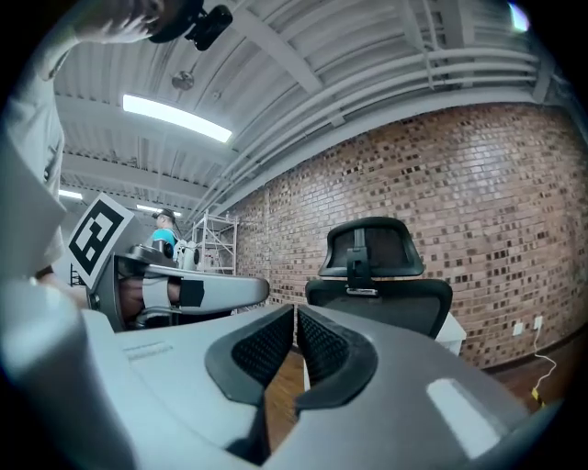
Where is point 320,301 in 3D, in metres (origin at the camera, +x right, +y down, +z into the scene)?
(0.094, 0.254, 0.510)

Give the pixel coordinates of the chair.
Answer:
(377, 280)

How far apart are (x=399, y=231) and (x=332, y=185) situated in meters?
1.14

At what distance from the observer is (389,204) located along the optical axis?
101.6 centimetres

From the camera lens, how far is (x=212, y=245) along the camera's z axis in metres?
2.20

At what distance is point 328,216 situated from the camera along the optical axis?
1366mm

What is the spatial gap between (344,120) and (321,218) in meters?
1.24

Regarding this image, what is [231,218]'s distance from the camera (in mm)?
2568

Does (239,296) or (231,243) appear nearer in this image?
(239,296)

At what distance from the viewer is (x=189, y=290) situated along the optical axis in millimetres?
101

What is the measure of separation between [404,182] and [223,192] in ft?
9.70

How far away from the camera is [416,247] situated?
849 mm

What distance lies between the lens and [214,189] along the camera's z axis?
2694 millimetres

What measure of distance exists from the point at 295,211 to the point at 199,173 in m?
2.41

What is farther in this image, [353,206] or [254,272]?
[254,272]

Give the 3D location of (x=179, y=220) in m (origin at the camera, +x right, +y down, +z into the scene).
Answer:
(-4.010, -0.552, 3.965)

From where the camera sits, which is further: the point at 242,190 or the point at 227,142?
the point at 242,190

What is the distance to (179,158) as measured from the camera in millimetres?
1903
